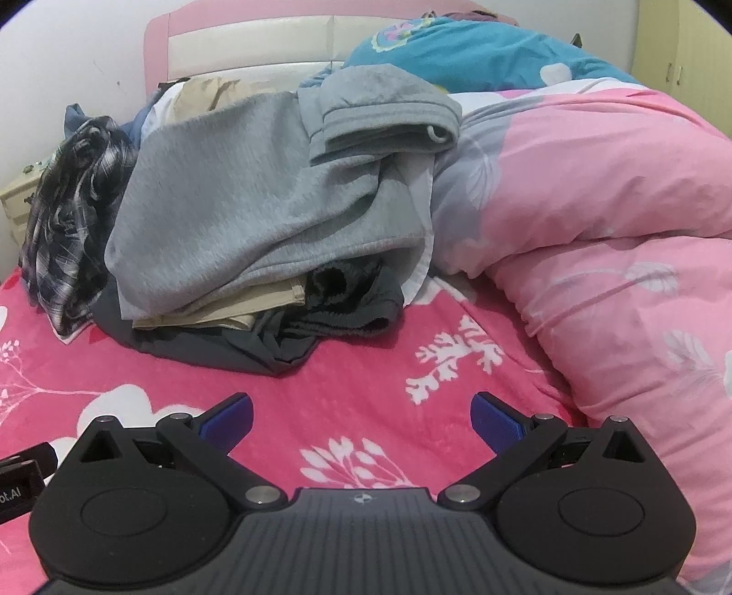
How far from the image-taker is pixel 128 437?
6.5 centimetres

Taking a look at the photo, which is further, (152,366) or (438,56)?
(438,56)

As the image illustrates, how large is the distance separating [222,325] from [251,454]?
4.80 inches

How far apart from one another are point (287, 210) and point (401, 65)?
0.321 m

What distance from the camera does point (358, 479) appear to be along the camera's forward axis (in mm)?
219

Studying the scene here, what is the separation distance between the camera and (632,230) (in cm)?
21.7

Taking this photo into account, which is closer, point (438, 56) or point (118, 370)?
point (118, 370)

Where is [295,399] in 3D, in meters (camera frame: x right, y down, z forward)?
(-0.053, 0.075, 0.263)

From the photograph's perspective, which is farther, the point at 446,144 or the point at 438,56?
the point at 438,56

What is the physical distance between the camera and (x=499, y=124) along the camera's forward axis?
0.281 meters

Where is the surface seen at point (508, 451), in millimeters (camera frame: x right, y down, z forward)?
(34, 33, 67)

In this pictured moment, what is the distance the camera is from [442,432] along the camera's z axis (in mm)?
254

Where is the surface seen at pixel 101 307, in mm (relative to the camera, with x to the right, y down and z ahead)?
(-302, 1, 310)

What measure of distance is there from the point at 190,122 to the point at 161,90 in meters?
0.291

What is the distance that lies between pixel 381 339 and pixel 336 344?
0.136 ft

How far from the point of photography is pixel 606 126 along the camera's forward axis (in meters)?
0.210

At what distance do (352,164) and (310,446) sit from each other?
10.23 inches

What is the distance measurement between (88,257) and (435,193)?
0.398 meters

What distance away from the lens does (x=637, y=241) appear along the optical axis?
8.82 inches

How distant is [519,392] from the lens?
28.0 cm

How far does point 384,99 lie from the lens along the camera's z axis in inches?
11.81
